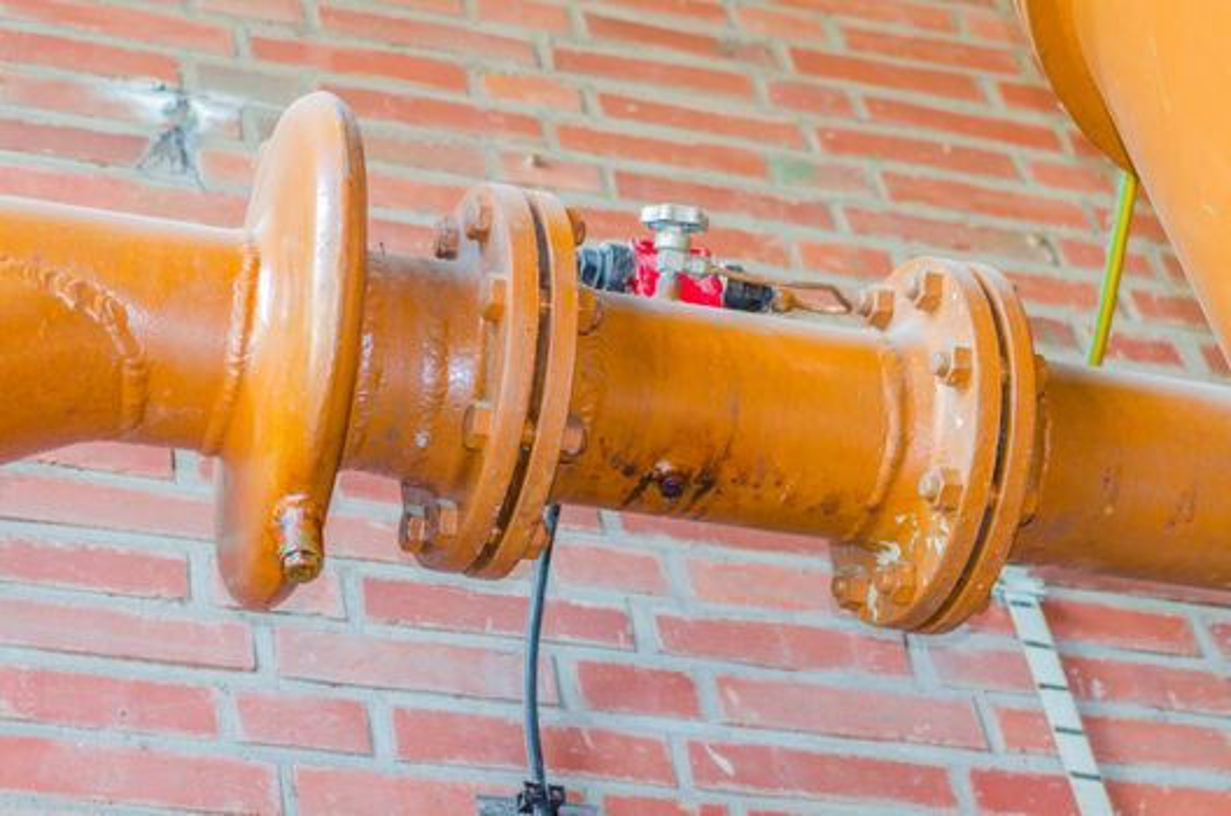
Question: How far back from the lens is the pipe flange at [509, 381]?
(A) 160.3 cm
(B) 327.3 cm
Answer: A

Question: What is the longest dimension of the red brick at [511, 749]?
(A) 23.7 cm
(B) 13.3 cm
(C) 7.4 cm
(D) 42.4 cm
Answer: A

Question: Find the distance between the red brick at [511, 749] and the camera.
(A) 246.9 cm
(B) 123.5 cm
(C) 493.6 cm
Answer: A

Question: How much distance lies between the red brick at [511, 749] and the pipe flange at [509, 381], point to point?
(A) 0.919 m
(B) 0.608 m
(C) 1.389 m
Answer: A

